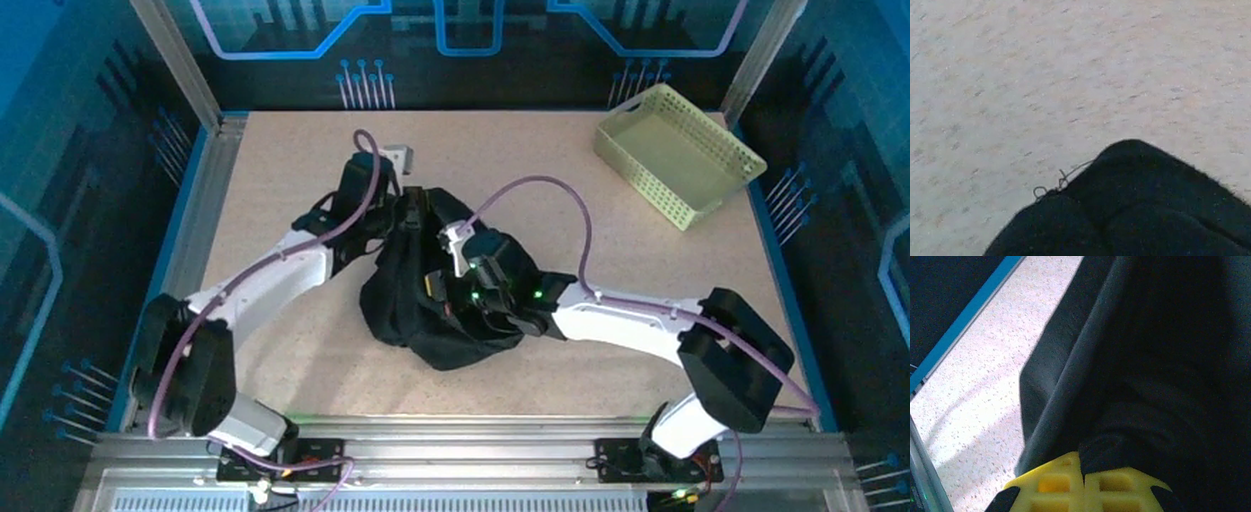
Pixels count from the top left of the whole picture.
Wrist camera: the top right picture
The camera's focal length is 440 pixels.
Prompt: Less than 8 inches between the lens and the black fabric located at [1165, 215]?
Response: yep

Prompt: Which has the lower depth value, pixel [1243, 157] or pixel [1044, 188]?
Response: pixel [1044, 188]

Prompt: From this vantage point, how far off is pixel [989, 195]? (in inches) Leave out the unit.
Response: 11

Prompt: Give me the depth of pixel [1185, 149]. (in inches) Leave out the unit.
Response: 13

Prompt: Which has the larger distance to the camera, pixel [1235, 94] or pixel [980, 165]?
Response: pixel [1235, 94]

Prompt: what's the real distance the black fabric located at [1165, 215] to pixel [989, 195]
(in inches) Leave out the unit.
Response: 8

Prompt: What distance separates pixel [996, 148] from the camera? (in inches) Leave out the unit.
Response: 11

